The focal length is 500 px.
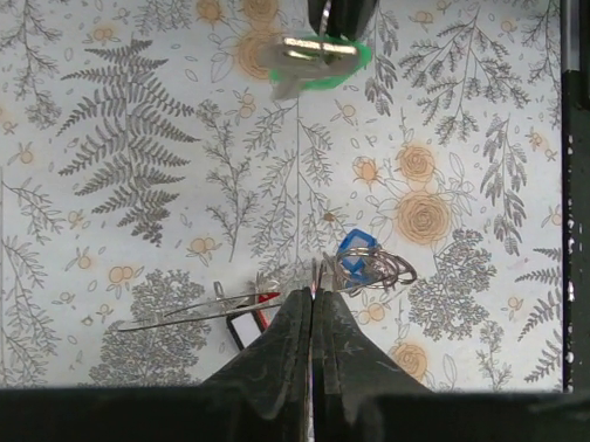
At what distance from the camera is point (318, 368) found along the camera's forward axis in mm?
86

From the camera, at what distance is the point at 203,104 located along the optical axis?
1.254 feet

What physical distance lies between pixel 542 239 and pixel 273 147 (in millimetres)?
213

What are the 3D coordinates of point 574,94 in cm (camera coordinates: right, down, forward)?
(22.1, -10.0, 38.6)

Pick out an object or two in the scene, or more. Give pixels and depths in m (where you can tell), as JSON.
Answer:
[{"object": "keyring", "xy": [179, 312]}, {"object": "blue tag", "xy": [357, 243], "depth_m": 0.364}, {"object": "green tag", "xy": [324, 81]}]

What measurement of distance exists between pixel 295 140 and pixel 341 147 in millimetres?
34

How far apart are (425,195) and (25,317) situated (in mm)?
296

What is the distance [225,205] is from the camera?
36.9 cm

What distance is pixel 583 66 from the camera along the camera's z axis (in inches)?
15.25

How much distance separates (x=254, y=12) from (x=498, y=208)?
240mm

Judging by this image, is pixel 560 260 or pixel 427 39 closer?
pixel 560 260

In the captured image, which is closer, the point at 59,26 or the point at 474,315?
the point at 474,315

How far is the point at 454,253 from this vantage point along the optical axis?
364mm

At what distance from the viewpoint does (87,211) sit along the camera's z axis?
0.367 m

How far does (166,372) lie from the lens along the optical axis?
13.70 inches

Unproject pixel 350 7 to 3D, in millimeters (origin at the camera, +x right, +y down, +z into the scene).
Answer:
(12, -46, 109)

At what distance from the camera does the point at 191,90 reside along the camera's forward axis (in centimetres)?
38.4
